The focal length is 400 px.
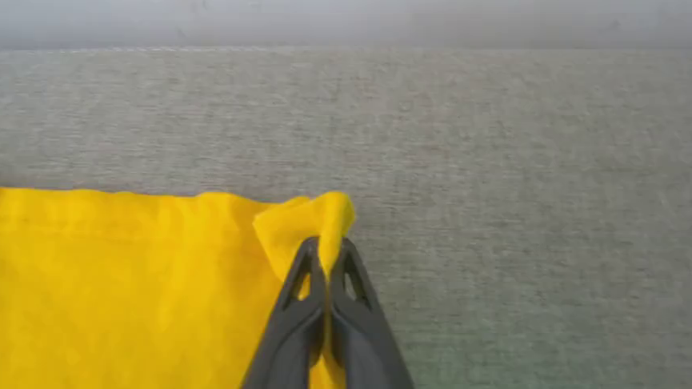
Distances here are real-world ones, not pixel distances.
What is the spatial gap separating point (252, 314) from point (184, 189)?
5.8cm

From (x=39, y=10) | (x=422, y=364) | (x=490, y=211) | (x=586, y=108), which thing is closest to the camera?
(x=422, y=364)

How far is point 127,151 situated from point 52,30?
204 mm

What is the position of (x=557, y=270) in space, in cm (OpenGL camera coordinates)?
(7.2, -2.6, -13.8)

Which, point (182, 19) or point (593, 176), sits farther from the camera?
point (182, 19)

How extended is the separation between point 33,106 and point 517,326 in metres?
0.217

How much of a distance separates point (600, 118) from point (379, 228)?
10.7cm

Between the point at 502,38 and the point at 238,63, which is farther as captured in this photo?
the point at 502,38

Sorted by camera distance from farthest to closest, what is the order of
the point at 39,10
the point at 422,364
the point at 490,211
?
1. the point at 39,10
2. the point at 490,211
3. the point at 422,364

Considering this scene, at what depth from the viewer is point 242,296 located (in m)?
0.124

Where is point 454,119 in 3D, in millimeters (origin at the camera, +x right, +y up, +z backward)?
(45, 31, -168)

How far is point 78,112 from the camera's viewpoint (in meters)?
0.168

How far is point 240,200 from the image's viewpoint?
0.139 metres

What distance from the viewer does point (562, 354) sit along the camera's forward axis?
126 mm

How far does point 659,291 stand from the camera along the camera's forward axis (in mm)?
136

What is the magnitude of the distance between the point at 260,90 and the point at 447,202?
0.309 feet

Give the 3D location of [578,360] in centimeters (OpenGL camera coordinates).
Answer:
(7.2, -5.2, -12.5)

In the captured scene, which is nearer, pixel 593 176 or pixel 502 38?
pixel 593 176

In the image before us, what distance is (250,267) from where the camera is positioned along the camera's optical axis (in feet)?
0.423

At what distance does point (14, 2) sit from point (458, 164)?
0.310 meters

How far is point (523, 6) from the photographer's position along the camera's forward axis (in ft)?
0.820

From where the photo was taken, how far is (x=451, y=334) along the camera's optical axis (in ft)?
0.418

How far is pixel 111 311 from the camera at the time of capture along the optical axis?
12.2cm
